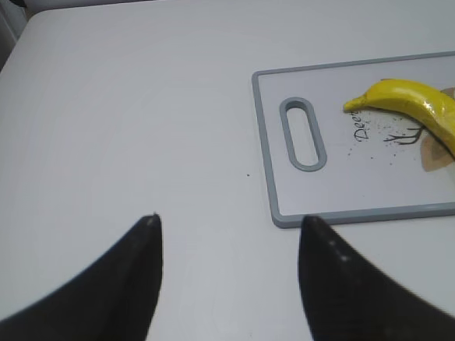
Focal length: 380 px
For alignment with the banana @ (428, 111), the direction of travel is right.
Along the gripper's pointing direction, the banana @ (428, 111) lies ahead of the fingertips by 11.5 inches.
